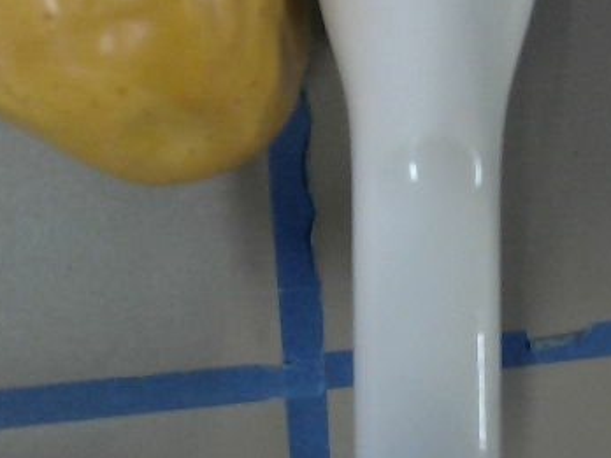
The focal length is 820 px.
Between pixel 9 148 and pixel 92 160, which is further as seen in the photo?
pixel 9 148

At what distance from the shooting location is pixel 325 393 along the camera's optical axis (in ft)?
0.641

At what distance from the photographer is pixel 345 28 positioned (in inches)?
4.98

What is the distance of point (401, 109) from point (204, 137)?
3.5 centimetres

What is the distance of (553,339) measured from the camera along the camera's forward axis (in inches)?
7.74

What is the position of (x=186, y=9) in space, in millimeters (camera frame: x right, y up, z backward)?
(-18, 33, -124)

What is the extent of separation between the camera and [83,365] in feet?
0.611

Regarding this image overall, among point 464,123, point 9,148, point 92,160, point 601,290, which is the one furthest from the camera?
point 601,290

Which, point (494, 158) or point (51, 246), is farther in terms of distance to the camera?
point (51, 246)

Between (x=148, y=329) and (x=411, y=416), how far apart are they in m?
0.081

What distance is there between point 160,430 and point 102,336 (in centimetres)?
2.8

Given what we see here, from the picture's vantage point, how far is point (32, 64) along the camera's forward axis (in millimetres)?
127

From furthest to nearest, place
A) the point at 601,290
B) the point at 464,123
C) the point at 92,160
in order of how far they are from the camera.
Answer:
1. the point at 601,290
2. the point at 92,160
3. the point at 464,123

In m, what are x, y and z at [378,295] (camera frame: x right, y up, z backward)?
(0.011, -0.010, -0.124)

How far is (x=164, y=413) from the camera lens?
0.192 m

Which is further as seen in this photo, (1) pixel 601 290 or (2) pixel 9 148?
(1) pixel 601 290

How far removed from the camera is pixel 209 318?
18.5 cm

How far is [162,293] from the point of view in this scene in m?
0.182

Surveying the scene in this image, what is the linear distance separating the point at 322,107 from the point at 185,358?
6.5 cm

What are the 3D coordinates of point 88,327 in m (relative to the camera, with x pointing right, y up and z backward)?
(-0.048, -0.022, -0.183)

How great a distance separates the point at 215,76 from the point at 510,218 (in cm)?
8.5

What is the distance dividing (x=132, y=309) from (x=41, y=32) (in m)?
0.075

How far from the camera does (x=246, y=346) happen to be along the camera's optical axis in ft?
0.619
